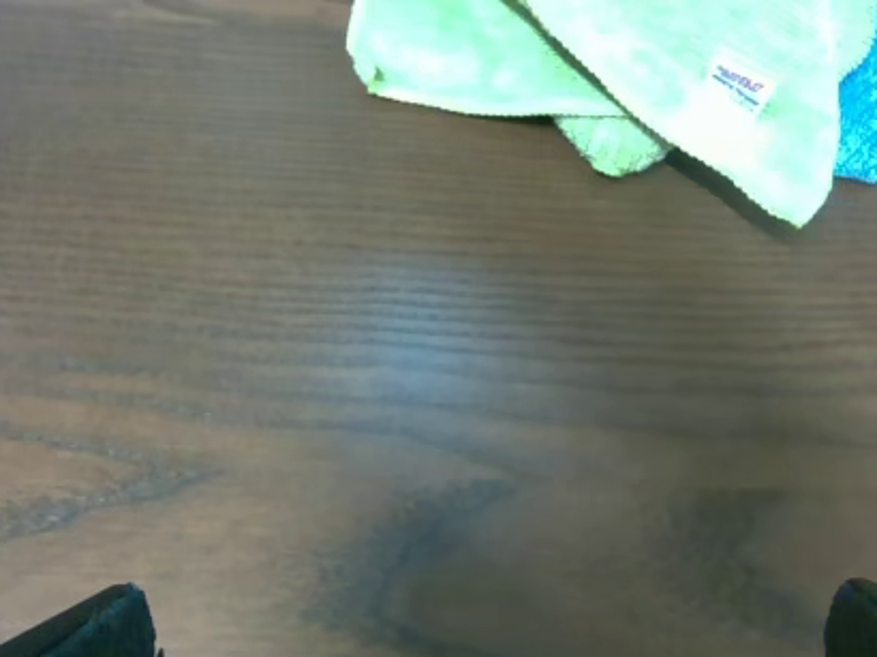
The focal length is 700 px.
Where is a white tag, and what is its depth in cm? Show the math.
Pixel: (734, 78)
Endpoints: (712, 65), (767, 101)
Size in the image = √((767 − 712)² + (101 − 65)²) = 66 px
Physical size ≈ 2.1 cm
Depth = focal length × physical size / size in the image = 700 × 2.1 / 66 = 22.3 cm
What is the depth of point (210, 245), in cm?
21.7
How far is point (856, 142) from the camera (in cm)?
24.8
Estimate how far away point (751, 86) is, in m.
0.213
